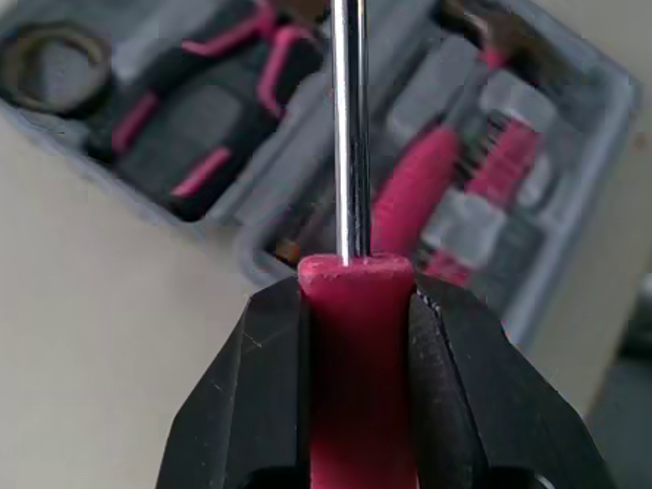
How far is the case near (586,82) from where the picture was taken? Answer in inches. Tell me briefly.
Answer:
The case near (586,82) sits 11.6 in from the camera.
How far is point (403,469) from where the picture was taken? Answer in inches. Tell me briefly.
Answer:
Point (403,469) sits 3.5 in from the camera.
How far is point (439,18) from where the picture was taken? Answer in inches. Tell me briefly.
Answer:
Point (439,18) sits 11.2 in from the camera.
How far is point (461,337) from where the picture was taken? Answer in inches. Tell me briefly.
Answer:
Point (461,337) sits 2.9 in from the camera.
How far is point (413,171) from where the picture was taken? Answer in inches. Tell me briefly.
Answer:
Point (413,171) sits 10.0 in from the camera.
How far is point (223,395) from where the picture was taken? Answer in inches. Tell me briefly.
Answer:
Point (223,395) sits 2.6 in from the camera.
